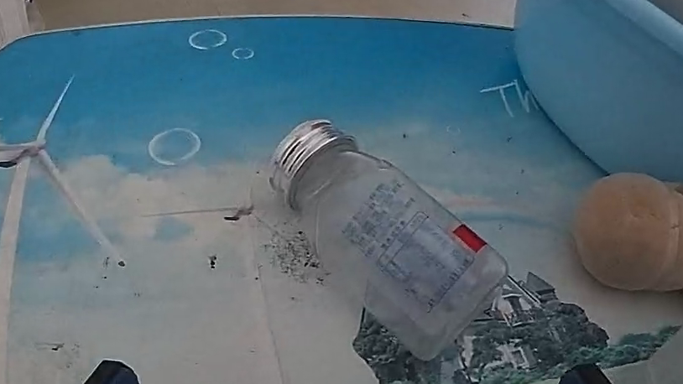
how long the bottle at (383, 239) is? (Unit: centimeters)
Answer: approx. 8.2 centimetres
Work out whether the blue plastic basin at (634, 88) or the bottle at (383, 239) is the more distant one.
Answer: the blue plastic basin
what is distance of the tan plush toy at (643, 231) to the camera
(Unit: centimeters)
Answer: approx. 15.7 centimetres
